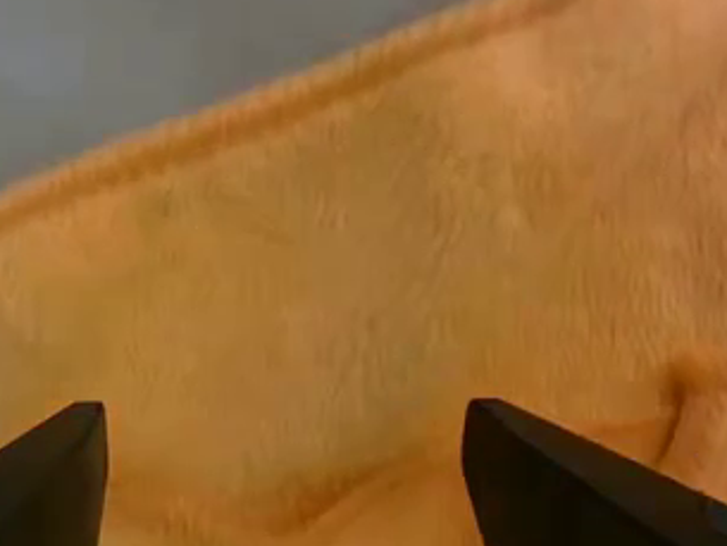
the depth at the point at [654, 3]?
12.0 cm
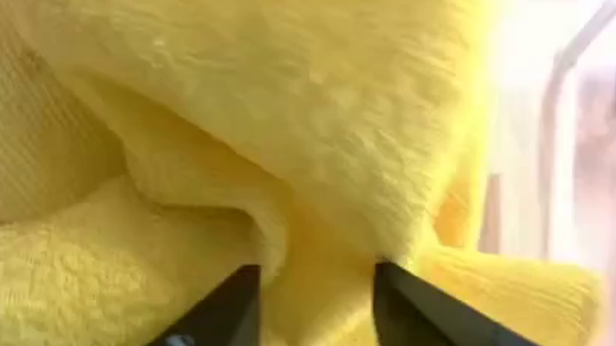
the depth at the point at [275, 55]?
9.5 cm
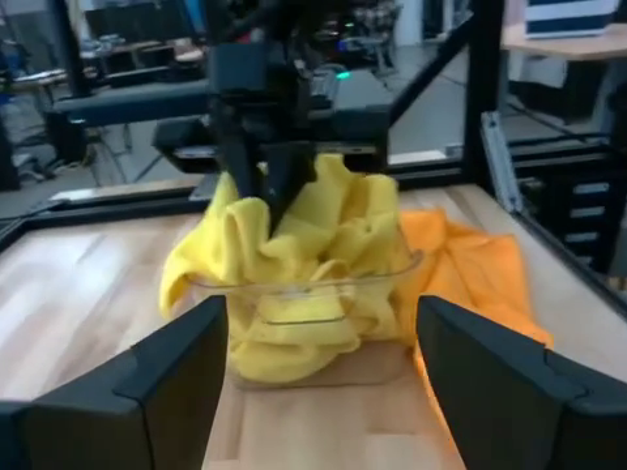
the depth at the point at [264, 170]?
32.8 cm
